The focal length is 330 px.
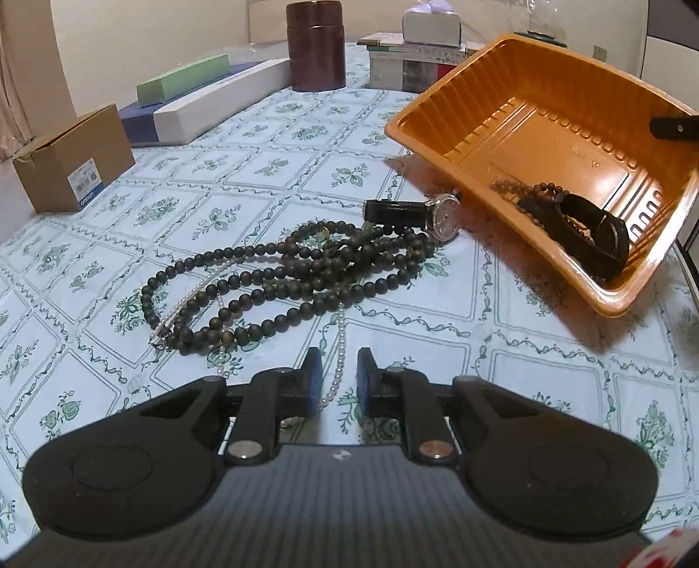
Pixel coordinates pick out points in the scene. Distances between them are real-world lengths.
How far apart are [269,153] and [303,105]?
18.7cm

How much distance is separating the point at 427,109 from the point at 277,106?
0.293 m

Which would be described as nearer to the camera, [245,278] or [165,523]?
[165,523]

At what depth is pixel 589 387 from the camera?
0.444 ft

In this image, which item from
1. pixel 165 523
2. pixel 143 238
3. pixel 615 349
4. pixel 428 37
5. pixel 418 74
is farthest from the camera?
pixel 418 74

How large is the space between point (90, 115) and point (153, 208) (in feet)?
0.644

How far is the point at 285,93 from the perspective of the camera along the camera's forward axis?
0.540 meters

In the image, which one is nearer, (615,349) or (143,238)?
(615,349)

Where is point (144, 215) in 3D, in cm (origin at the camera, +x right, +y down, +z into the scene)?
(-19.4, -6.1, 27.6)

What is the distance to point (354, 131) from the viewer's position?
0.378 metres

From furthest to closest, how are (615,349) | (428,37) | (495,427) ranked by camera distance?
1. (428,37)
2. (615,349)
3. (495,427)

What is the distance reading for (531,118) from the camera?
275 mm

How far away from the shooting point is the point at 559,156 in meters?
0.242

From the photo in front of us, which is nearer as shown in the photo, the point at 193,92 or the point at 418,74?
the point at 193,92

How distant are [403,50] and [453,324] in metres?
0.505

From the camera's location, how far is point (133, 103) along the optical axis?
18.87 inches

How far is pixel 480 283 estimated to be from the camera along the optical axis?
0.639 feet

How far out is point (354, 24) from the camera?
1321 mm

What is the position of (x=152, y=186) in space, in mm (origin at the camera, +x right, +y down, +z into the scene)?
(-217, -104, 319)

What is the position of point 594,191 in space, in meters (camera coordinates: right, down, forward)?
(0.219, -0.074, 0.211)

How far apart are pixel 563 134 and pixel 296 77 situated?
0.492m

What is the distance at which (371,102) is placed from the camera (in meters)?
0.469

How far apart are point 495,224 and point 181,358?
0.242m
